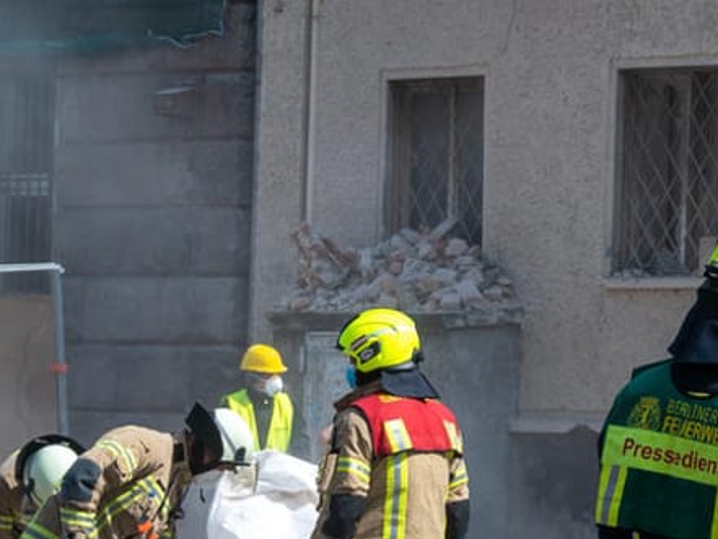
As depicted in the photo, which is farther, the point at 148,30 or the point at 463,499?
the point at 148,30

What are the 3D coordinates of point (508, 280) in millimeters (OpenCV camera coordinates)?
(936, 71, 18860)

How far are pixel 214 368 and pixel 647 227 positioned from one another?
332cm

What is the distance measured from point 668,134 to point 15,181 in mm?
5288

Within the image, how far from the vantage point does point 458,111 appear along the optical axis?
19627 mm

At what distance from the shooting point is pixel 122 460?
11.8 metres

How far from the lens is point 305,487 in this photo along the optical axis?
16.7 metres

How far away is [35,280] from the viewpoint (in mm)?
21374

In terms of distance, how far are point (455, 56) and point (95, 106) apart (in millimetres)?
2982

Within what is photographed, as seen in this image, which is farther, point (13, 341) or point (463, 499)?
point (13, 341)

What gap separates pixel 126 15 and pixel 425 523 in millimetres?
10738

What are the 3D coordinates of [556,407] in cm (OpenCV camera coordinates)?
(121, 85, 1862)

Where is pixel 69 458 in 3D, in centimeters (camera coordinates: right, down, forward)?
(-115, 75, 1203)

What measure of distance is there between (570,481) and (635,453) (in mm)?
12108

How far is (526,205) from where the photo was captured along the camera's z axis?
18.9 metres

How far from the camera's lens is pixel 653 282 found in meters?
18.2

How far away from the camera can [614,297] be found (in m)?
18.4

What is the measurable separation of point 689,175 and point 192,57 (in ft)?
12.8

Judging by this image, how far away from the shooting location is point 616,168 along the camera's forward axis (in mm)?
18565

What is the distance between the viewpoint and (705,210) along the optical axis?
1845cm
